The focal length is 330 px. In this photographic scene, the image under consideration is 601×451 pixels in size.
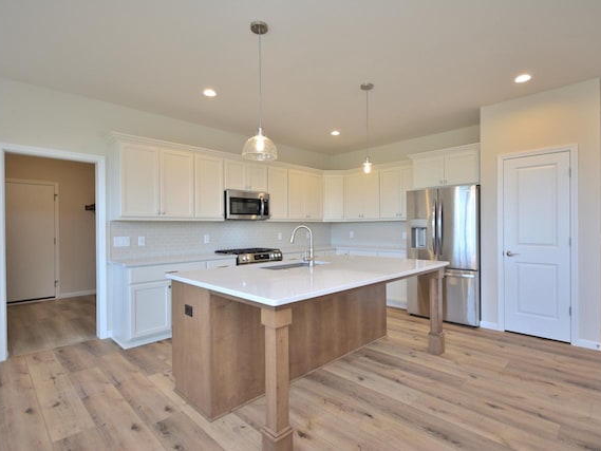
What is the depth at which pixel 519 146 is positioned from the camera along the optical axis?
3639mm

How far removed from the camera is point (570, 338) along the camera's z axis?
3.33 meters

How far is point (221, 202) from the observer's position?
4449mm

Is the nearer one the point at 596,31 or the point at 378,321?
the point at 596,31

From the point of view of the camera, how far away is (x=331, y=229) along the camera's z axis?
6.54 metres

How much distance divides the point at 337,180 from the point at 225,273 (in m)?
3.79

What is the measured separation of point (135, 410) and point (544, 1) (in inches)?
151

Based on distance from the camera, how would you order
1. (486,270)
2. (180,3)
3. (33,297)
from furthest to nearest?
1. (33,297)
2. (486,270)
3. (180,3)

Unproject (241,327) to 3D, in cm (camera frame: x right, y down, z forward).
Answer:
(-41, 71, 227)

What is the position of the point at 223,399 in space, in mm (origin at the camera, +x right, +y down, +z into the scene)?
(-515, 1166, 2205)

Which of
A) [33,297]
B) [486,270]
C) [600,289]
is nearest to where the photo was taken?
[600,289]

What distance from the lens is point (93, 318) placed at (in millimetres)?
4578

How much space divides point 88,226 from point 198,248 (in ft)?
10.0

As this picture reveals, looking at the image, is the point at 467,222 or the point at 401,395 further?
the point at 467,222

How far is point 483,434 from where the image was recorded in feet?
6.39

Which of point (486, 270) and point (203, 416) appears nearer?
point (203, 416)

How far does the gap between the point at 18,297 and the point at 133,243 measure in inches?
124

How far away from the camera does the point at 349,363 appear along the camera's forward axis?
299 cm

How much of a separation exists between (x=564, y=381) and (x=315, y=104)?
11.5 ft

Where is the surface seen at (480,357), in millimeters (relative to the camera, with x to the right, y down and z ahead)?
(1696, 1246, 3059)

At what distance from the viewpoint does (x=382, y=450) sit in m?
1.83

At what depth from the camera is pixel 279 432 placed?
1758mm

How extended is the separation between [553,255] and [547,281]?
29 cm
